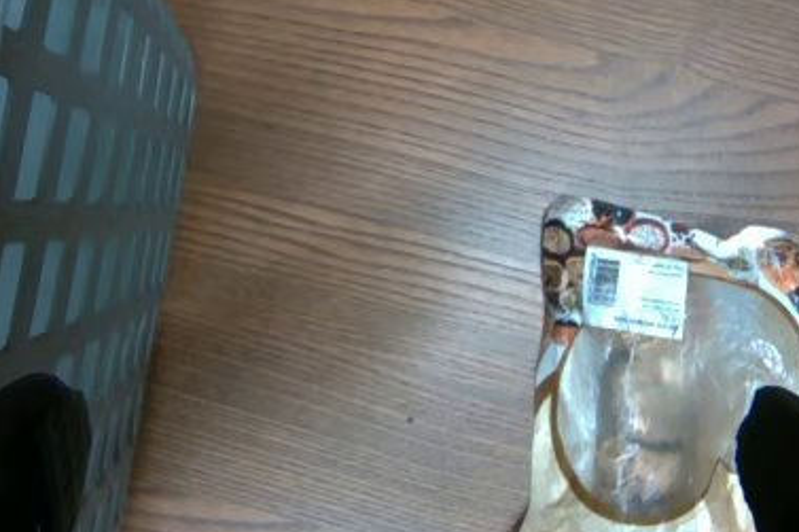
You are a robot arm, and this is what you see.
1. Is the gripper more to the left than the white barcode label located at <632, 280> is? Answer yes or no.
yes
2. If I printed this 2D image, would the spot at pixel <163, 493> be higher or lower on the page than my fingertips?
lower
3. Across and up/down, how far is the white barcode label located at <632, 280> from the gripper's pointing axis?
right: 4.4 inches, down: 4.9 inches
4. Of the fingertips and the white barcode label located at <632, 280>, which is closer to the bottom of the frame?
the fingertips
